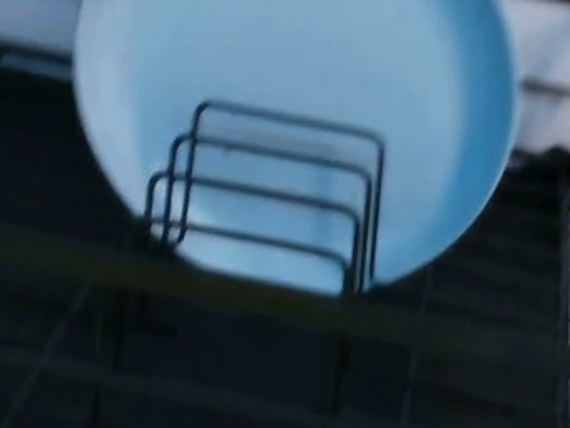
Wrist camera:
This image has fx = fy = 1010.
- Please determine how far apart pixel (323,47) and the rack at (264,387) are.
a. 28.7 cm
b. 15.9 cm
- b.
- Depth to the rack at (264,387), please.
a. 119.5 cm
b. 73.8 cm
c. 45.6 cm
- c.
- How far is pixel (0,141) from where the picture was taken?
a. 22.9 cm
b. 59.4 cm
c. 36.9 cm
d. 14.2 cm
- b.
